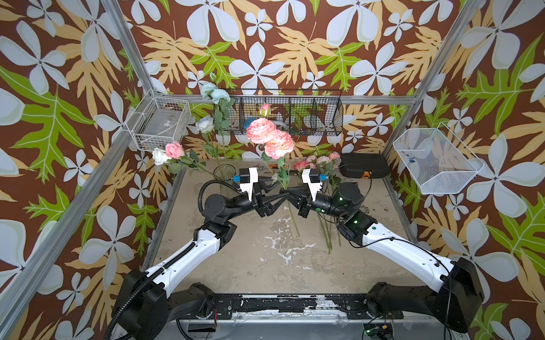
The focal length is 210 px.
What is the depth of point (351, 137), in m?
1.155
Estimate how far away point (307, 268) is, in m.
0.852
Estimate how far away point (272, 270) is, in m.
0.844
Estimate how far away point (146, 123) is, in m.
0.864
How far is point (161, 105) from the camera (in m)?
0.954
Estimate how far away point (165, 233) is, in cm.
94.6
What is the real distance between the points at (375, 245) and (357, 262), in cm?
39.0
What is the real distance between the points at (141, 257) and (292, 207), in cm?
69.8
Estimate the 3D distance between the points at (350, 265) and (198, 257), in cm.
63.3
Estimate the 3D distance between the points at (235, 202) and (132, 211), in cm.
49.1
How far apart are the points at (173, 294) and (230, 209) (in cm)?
27.8
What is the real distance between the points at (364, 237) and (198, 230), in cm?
44.3
